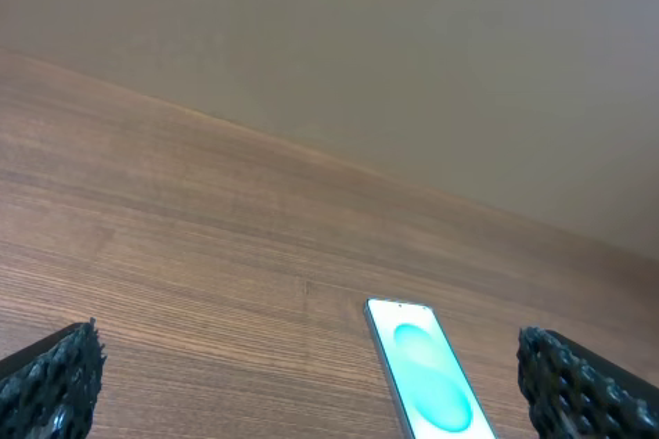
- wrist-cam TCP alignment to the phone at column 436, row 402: right 8.7 cm, then down 21.1 cm
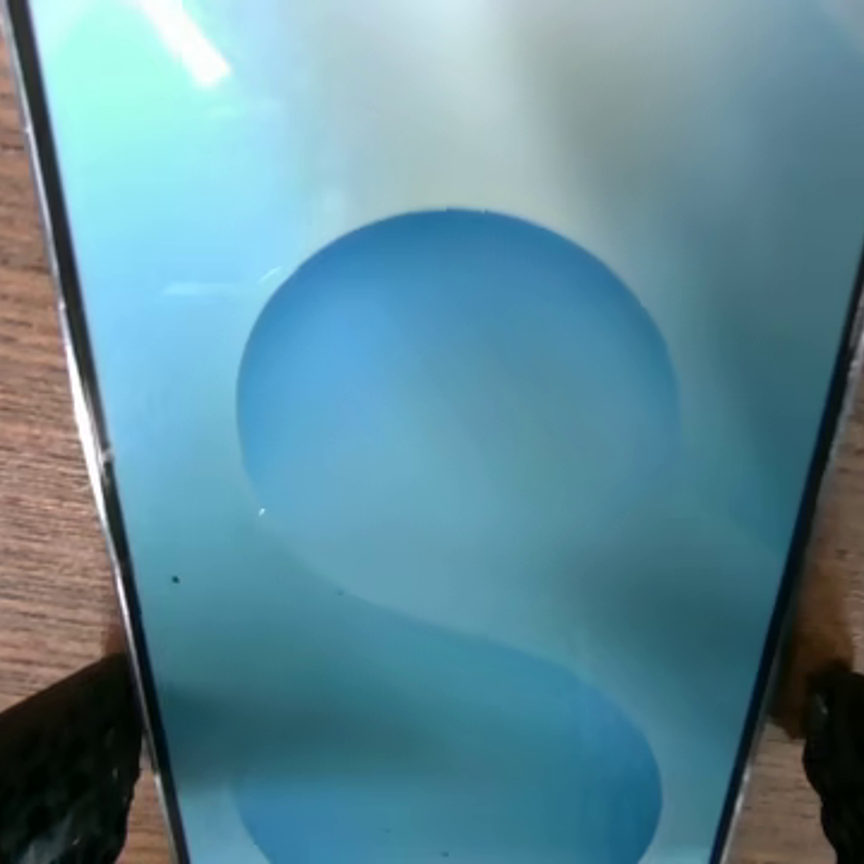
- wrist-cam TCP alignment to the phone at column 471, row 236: left 0.0 cm, then up 5.8 cm
